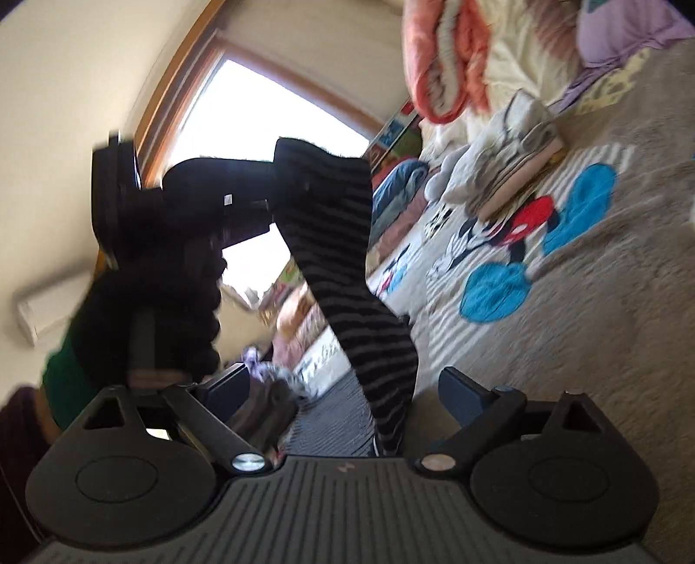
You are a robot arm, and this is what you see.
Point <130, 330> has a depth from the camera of 16.4 cm.
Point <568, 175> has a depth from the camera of 24.7 cm.
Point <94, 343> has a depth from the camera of 15.0 cm.
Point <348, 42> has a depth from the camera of 149.5 cm.
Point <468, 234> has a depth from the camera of 45.5 cm.
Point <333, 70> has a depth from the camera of 158.0 cm.
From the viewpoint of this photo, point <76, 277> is 202.0 cm away.
